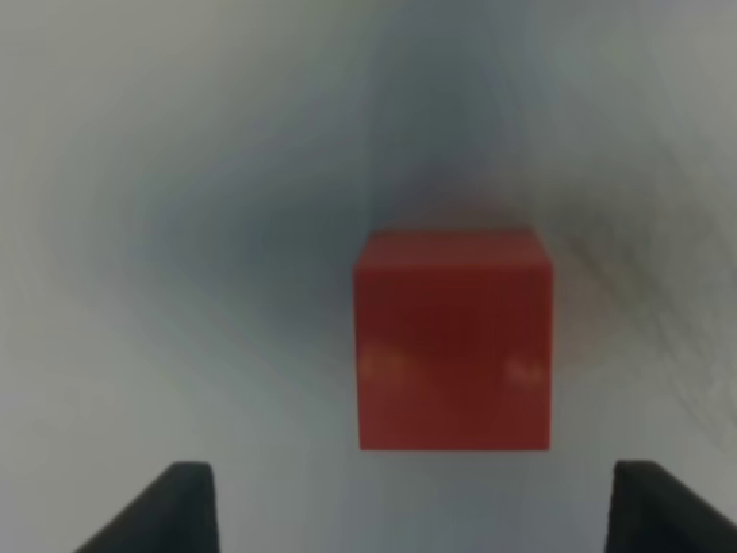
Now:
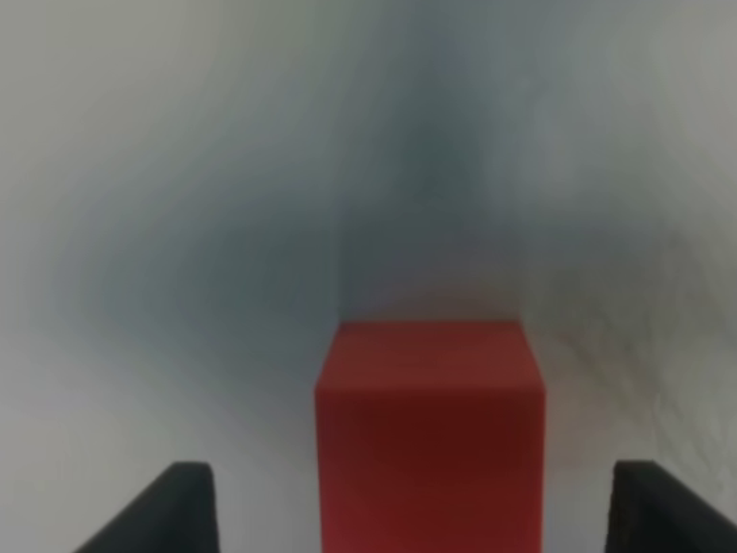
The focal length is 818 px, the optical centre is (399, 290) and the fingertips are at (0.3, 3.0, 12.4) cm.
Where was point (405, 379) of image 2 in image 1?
[431, 261]
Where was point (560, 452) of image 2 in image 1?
[568, 351]
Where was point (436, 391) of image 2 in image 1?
[458, 269]
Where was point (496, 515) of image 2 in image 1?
[510, 383]
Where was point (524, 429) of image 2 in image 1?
[534, 303]
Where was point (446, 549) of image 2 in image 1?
[466, 414]
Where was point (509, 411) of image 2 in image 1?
[521, 288]
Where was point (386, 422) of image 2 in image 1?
[415, 297]
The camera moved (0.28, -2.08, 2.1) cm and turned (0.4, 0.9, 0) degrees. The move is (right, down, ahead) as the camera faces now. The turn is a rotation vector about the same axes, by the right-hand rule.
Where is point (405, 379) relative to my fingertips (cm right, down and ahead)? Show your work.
Match in image 1: (431, 261)
Lens distortion: small
With the camera's turn undone = (431, 261) rotated by (-0.4, -0.9, 0) degrees = (418, 267)
Parallax in y = 267 - 379 = -112 px
Pixels from centre = 267 - 290 = -23 px
Depth = (focal length * move down - pixels from centre * move ahead) / parallax = (818 * (-2.08) - (-23) * 2.1) / (-112) = (-1701.44 - (-48.3)) / (-112) = -1653.14 / (-112) = 14.8 cm
Right of the camera = (x - centre x) * depth / focal length = (405 - 399) * 14.8 / 818 = 0.1 cm
Down from the camera = (y - centre y) * depth / focal length = (379 - 290) * 14.8 / 818 = 1.6 cm
Offset = (right, down, depth) - fingertips = (0.1, 1.6, 14.8) - (0.3, 3.0, 12.4) = (-0.2, -1.4, 2.4) cm
Between the fingers? no
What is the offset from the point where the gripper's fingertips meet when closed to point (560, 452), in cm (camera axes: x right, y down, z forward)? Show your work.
Match in image 1: (568, 351)
Lens distortion: small
With the camera's turn undone = (568, 351) rotated by (-0.4, -0.9, 0) degrees = (555, 357)
Parallax in y = 357 - 452 = -95 px
Pixels from centre = 357 - 290 = 67 px
Depth = (focal length * move down - pixels from centre * move ahead) / parallax = (818 * (-2.08) - 67 * 2.1) / (-95) = (-1701.44 - 140.7) / (-95) = -1842.14 / (-95) = 19.4 cm
Right of the camera = (x - centre x) * depth / focal length = (560 - 399) * 19.4 / 818 = 3.8 cm
Down from the camera = (y - centre y) * depth / focal length = (452 - 290) * 19.4 / 818 = 3.8 cm
Offset = (right, down, depth) - fingertips = (3.8, 3.8, 19.4) - (0.3, 3.0, 12.4) = (3.5, 0.8, 7.0) cm
Between the fingers? no
